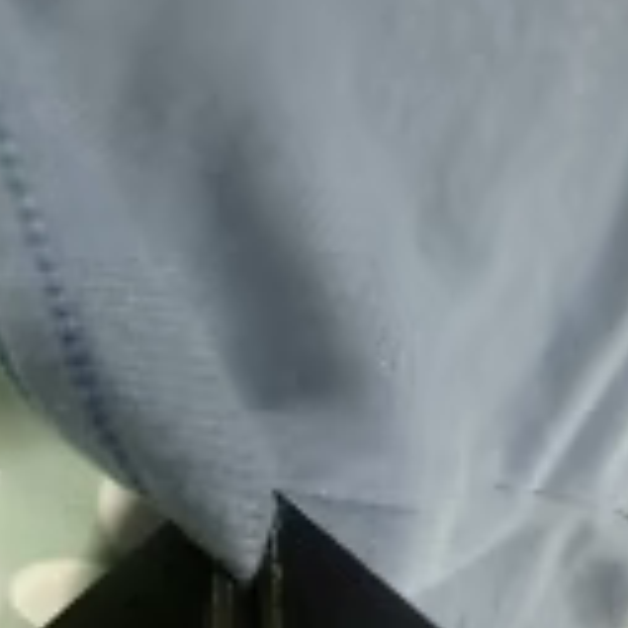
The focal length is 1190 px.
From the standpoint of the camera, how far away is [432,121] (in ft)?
0.590

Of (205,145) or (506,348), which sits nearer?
(205,145)

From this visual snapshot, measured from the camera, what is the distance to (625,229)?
0.228m

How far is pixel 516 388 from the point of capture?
0.233 meters

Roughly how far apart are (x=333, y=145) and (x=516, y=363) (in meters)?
0.081

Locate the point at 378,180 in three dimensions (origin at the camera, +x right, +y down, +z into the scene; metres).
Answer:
(0.009, -0.020, 0.176)

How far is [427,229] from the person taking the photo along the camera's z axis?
0.191 metres

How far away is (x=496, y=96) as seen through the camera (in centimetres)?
18.7

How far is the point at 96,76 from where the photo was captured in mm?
136

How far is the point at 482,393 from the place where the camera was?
22.4 centimetres

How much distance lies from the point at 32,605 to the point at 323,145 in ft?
0.265

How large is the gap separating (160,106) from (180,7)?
0.041ft

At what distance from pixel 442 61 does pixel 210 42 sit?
4.4 cm

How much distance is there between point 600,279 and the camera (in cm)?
23.2

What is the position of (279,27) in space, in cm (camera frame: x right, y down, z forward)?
(-0.4, -3.6, 14.8)

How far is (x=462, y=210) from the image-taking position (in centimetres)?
19.6

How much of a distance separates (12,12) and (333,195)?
58 mm

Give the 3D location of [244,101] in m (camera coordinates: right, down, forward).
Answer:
(-0.009, -0.027, 0.151)
